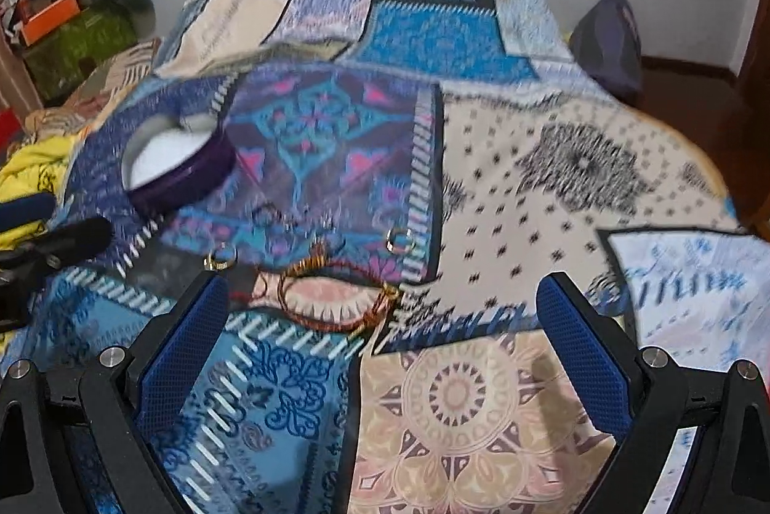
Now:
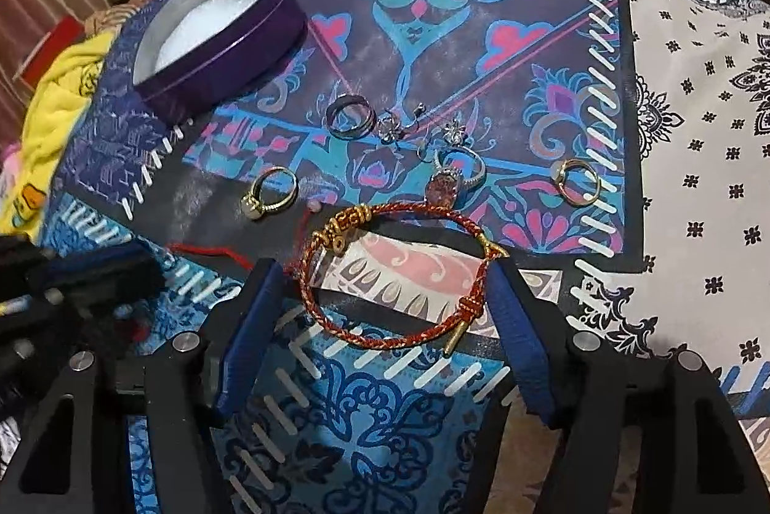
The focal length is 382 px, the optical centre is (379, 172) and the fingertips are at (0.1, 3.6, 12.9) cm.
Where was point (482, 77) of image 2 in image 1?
[343, 186]
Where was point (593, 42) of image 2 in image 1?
[414, 157]
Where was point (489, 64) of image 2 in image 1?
[348, 178]
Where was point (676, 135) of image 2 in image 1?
[467, 205]
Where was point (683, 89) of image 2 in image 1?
[475, 176]
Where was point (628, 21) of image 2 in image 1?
[441, 138]
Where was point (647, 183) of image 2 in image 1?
[444, 236]
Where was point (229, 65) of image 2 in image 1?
[189, 184]
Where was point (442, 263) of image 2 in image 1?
[320, 286]
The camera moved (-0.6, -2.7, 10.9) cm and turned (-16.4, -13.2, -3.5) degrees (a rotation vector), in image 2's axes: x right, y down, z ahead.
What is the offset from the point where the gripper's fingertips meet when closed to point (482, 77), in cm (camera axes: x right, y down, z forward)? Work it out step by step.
Match in image 1: (343, 186)
Lens distortion: too large to triangulate
Estimated depth ≈ 15.9 cm
Right of the camera ≈ 4.5 cm
Down from the camera ≈ -4.2 cm
Offset = (right, down, depth) - fingertips = (4.5, -4.2, 15.9) - (0.1, 3.6, 12.9) = (4.4, -7.8, 3.0) cm
Between the fingers? no
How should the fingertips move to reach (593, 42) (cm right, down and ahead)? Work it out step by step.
Match in image 1: (414, 157)
Lens distortion: too large to triangulate
Estimated depth ≈ 15.0 cm
Right of the camera ≈ 10.0 cm
Down from the camera ≈ -6.0 cm
Offset = (right, down, depth) - fingertips = (10.0, -6.0, 15.0) - (0.1, 3.6, 12.9) = (9.9, -9.6, 2.1) cm
Between the fingers? no
